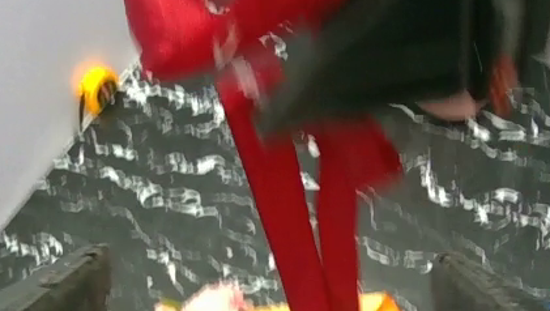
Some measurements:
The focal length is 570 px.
- larger camera distance point (480, 153) or point (203, 59): Point (480, 153)
- larger camera distance point (516, 118) or point (222, 267): Point (516, 118)
- distance camera to point (248, 260): 60.6 centimeters
